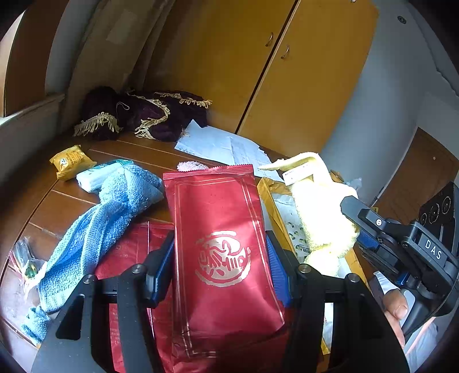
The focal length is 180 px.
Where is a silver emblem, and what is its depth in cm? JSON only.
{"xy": [223, 271], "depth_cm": 9.2}
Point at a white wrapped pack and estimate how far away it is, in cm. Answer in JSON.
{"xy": [96, 176], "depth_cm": 17.1}
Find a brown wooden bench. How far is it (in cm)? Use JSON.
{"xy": [120, 152], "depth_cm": 29.0}
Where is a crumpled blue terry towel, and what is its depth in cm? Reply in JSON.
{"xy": [95, 227], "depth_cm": 12.3}
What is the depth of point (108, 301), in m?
0.060
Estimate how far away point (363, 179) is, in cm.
162.4
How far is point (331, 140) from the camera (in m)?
1.314
